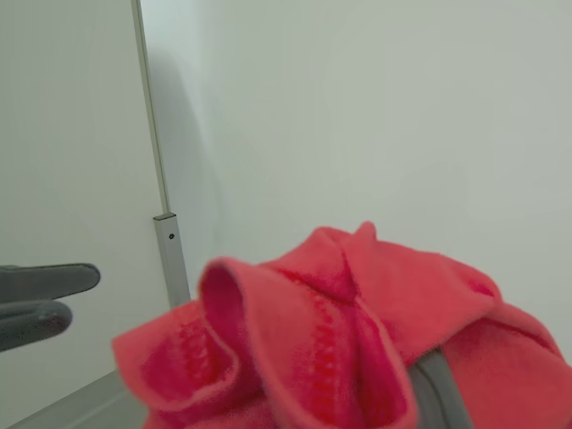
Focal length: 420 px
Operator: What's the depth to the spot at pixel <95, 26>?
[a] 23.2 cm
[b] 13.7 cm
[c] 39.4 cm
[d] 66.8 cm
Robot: d
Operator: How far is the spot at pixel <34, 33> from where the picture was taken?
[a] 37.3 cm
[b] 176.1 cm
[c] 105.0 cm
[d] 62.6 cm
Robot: d
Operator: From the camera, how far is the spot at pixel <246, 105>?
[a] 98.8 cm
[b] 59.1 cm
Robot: a
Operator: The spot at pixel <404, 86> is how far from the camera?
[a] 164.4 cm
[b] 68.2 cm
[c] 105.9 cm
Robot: b
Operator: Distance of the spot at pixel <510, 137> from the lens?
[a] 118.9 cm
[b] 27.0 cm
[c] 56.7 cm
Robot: c
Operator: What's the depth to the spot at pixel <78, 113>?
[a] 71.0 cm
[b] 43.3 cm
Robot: a
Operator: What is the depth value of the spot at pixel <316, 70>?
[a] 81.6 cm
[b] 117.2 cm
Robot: a
